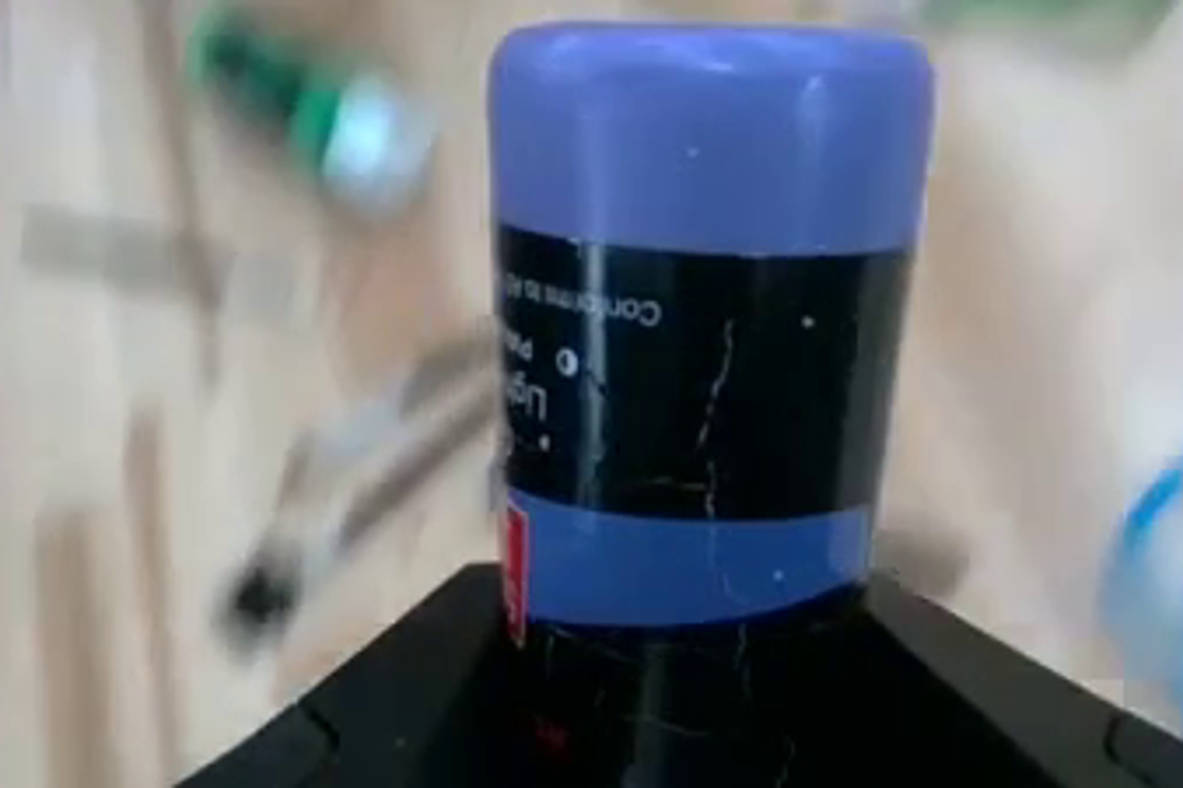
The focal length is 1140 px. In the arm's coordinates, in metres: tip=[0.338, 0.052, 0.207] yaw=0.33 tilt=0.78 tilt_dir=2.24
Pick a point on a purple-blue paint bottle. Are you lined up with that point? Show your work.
Purple-blue paint bottle: pixel (694, 341)
Going straight down, the gripper lands at: (673, 609)
Gap right in the image ≈ 0.010 m
Gap up in the image ≈ 0.010 m
Image right, in the arm's axes = (cos(yaw), sin(yaw)) = (cos(0.33), sin(0.33)) = (0.946, 0.324)
Image up, in the arm's axes = (-sin(yaw), cos(yaw)) = (-0.324, 0.946)
Move = gap right · image right + gap up · image up = 0.010 · (0.946, 0.324) + 0.010 · (-0.324, 0.946) = (0.006, 0.013) m
Target = tip + move = (0.338, 0.052) + (0.006, 0.013) = (0.344, 0.065) m
Distance to move = √(0.006² + 0.013²) = 0.014 m
Lined up (within 0.02 m)? 0.014 < 0.02, so yes
